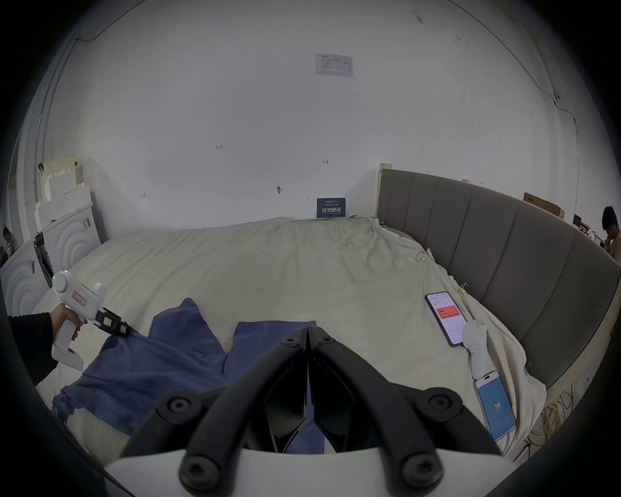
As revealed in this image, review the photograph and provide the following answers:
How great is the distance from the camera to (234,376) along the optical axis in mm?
251

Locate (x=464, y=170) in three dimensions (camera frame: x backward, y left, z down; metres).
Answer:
(-1.046, -1.239, -0.632)

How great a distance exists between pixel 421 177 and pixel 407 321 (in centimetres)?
54.7

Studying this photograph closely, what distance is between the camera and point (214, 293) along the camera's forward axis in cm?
45.4

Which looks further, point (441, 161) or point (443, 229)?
point (441, 161)

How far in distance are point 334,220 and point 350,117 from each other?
0.62 meters

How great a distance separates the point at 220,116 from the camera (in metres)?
0.79

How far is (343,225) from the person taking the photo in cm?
91.8

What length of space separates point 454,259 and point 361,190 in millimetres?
747

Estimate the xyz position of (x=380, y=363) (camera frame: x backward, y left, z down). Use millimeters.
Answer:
(-280, -128, 210)

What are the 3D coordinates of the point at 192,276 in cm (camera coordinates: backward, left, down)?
(-51.8, 38.7, 8.9)

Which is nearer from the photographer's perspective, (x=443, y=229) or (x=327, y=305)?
(x=327, y=305)

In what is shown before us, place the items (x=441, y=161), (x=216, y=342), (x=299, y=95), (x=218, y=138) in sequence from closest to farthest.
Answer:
(x=216, y=342)
(x=299, y=95)
(x=218, y=138)
(x=441, y=161)

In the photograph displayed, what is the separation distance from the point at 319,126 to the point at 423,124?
2.347ft

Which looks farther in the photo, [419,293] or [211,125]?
[211,125]

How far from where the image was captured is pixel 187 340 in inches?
12.09

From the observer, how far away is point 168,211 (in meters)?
0.97

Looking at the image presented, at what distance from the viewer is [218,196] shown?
38.74 inches

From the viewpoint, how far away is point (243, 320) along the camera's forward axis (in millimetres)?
378

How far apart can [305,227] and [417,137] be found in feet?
3.14

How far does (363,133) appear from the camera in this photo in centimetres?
91.6

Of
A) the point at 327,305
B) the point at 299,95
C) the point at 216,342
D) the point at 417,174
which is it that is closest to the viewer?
the point at 216,342

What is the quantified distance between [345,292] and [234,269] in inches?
13.95
